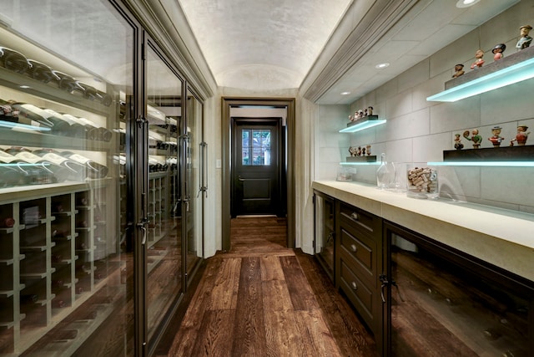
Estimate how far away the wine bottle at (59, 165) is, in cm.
89.6
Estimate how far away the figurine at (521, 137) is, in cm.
107.0
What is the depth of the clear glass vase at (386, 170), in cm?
206.8
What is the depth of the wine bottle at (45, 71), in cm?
78.1
